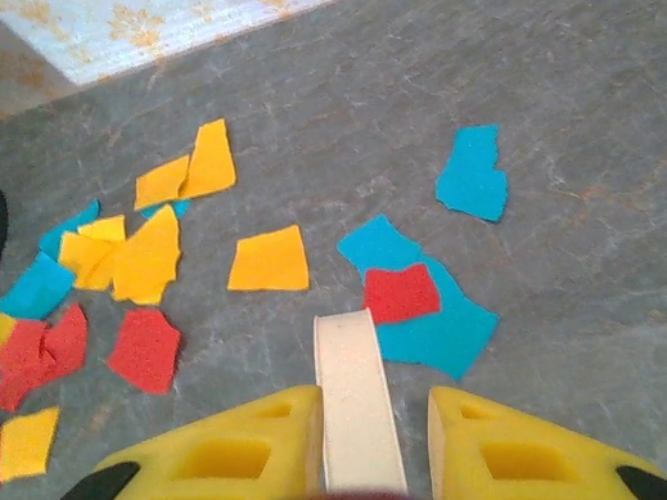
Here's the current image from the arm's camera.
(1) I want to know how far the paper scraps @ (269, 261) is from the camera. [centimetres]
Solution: 36.2 cm
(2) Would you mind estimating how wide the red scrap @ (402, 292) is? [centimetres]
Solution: 3.3 cm
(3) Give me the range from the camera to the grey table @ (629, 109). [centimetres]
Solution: 33.3 cm
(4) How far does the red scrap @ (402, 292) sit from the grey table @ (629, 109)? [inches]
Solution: 7.6 in
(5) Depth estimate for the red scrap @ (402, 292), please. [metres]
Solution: 0.321 m
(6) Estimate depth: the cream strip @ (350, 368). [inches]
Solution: 6.4 in
